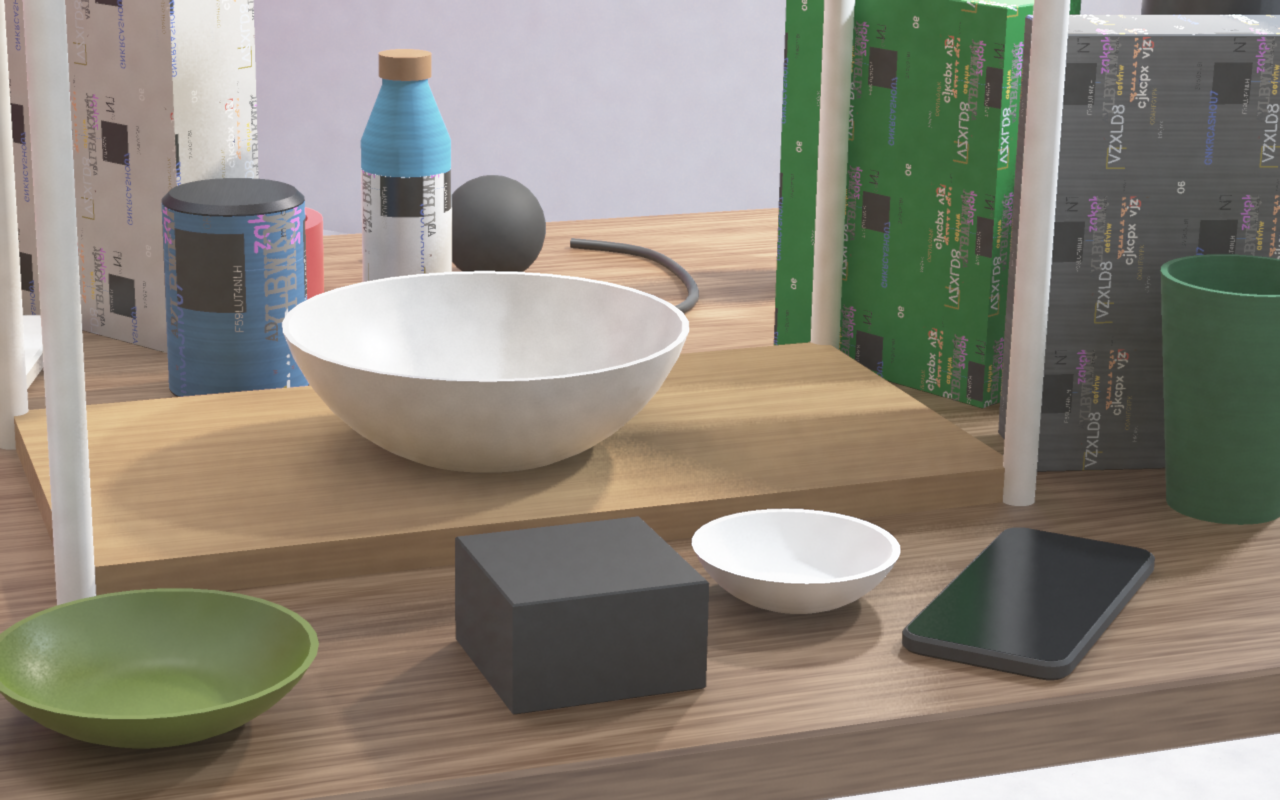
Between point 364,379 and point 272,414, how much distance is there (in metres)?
0.145

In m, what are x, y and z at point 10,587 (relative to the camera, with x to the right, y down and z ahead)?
(-0.268, 0.080, 1.039)

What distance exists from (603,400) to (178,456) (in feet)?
0.688

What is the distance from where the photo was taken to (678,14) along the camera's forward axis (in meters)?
4.147

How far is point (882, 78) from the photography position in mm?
1310

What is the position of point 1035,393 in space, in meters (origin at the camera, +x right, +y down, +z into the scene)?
(0.185, -0.003, 1.145)

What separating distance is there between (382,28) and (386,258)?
3.131m

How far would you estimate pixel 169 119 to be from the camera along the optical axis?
1.330 m

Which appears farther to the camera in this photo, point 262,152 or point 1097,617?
point 262,152

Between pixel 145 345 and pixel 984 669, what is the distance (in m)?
0.602

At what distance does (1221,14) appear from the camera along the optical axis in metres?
1.255

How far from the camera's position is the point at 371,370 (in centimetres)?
108.4

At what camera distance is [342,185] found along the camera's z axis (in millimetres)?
4584

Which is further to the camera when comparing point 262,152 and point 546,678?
point 262,152

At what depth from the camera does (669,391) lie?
1.268m

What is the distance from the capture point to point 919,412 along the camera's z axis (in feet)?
4.072

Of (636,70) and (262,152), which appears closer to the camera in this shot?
(636,70)
